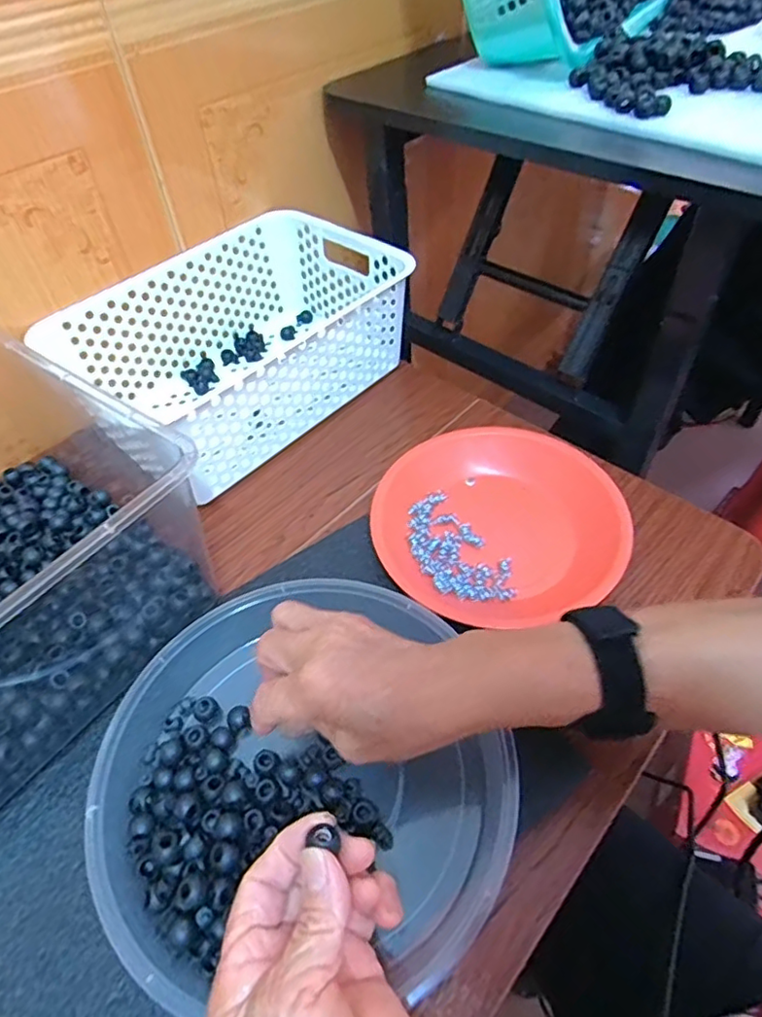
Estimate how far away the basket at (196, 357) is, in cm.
57.1
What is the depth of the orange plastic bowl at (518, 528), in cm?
47.0
